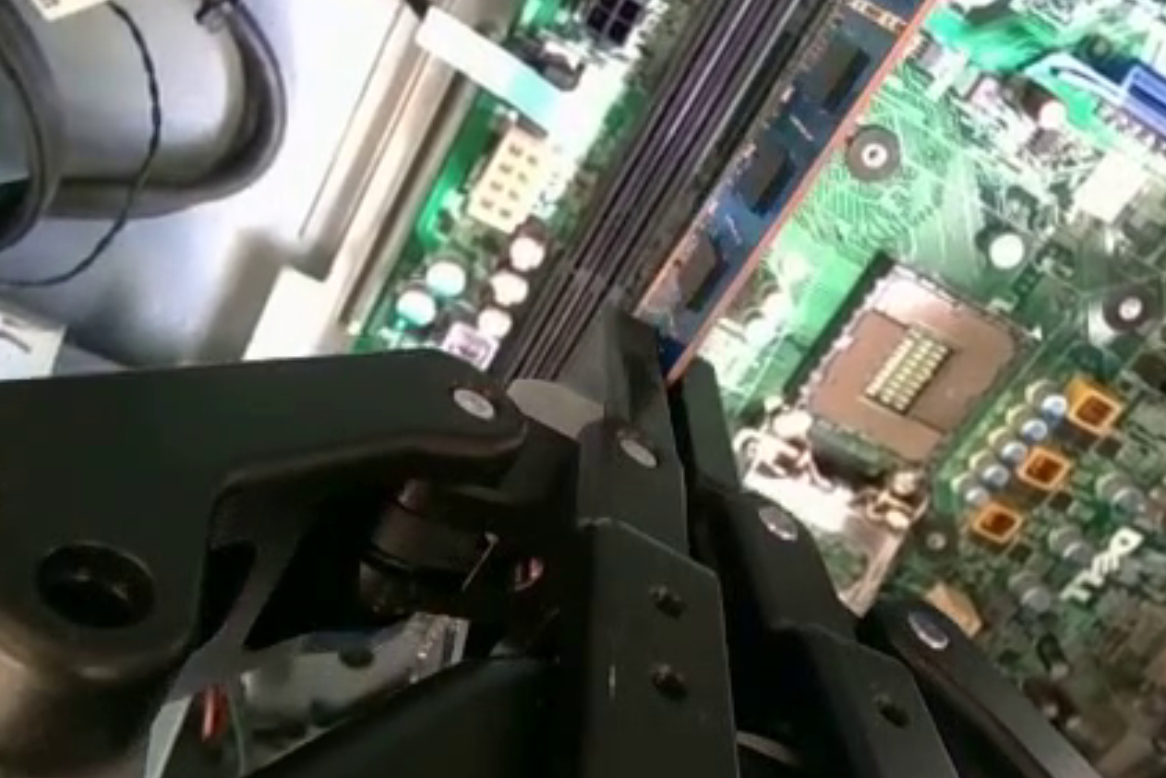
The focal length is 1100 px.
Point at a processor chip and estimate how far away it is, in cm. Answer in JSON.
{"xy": [915, 361], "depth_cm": 25.8}
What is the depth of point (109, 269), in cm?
25.4
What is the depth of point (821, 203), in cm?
23.9
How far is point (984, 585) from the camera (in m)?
0.293
